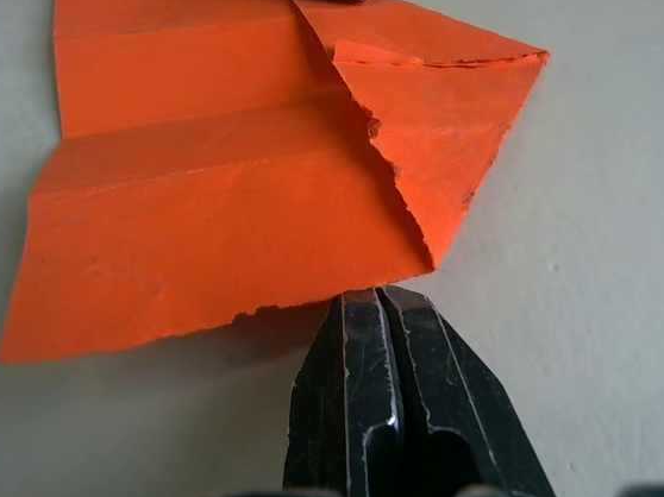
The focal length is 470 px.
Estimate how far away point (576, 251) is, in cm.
11.9
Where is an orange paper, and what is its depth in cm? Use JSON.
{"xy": [273, 145], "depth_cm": 11.3}
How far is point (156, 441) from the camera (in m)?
0.095
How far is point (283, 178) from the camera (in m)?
0.106
